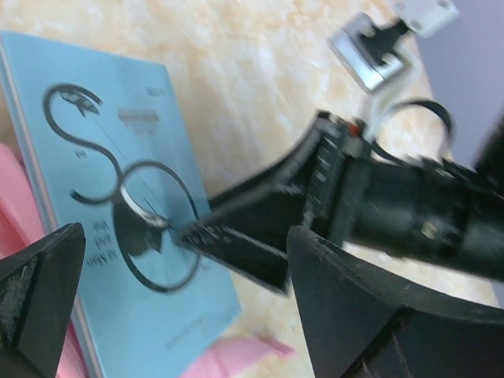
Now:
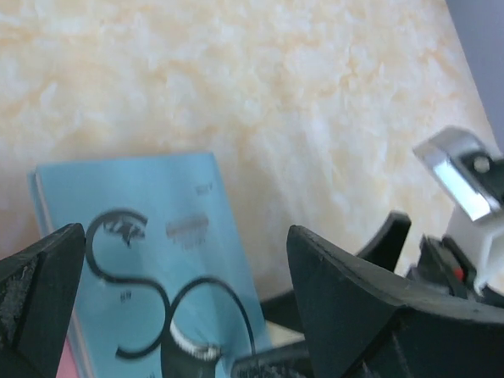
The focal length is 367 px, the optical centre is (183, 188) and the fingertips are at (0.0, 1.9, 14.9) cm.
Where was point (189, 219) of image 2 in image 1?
[140, 111]
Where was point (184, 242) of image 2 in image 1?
[135, 128]
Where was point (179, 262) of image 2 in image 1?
[130, 142]
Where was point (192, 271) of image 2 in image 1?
[142, 153]
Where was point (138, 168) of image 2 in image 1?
[92, 59]
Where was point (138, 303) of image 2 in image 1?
[92, 163]
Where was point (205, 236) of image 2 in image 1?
[155, 129]
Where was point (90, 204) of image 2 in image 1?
[48, 74]
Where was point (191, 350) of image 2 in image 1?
[140, 214]
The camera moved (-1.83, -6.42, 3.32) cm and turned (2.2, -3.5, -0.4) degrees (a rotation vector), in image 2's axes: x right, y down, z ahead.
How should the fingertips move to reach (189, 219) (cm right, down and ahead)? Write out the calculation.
In image 1: (140, 111)
Lens distortion: small
With the camera's turn undone = (140, 111) rotated by (-2.2, 3.5, 0.4) degrees = (163, 126)
Parallax in y = 126 - 219 = -93 px
Pixels from centre = 126 - 188 = -62 px
Depth = (focal length × move down - pixels from centre × move ahead) / parallax = (367 × (-6.42) - (-62) × 3.32) / (-93) = (-2356.14 - (-205.84)) / (-93) = -2150.3 / (-93) = 23.1 cm
Right of the camera = (x - centre x) × depth / focal length = (189 - 183) × 23.1 / 367 = 0.4 cm
Down from the camera = (y - centre y) × depth / focal length = (219 - 188) × 23.1 / 367 = 2.0 cm
Offset = (right, down, depth) - fingertips = (0.4, 2.0, 23.1) - (0.0, 1.9, 14.9) = (0.4, 0.1, 8.2) cm
Between the fingers? no
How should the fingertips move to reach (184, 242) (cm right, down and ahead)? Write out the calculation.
In image 1: (135, 128)
Lens distortion: small
With the camera's turn undone = (135, 128) rotated by (-2.2, 3.5, 0.4) degrees = (158, 142)
Parallax in y = 142 - 242 = -100 px
Pixels from centre = 142 - 188 = -46 px
Depth = (focal length × move down - pixels from centre × move ahead) / parallax = (367 × (-6.42) - (-46) × 3.32) / (-100) = (-2356.14 - (-152.72)) / (-100) = -2203.42 / (-100) = 22.0 cm
Right of the camera = (x - centre x) × depth / focal length = (184 - 183) × 22.0 / 367 = 0.1 cm
Down from the camera = (y - centre y) × depth / focal length = (242 - 188) × 22.0 / 367 = 3.2 cm
Offset = (right, down, depth) - fingertips = (0.1, 3.2, 22.0) - (0.0, 1.9, 14.9) = (0.1, 1.3, 7.1) cm
Between the fingers? no
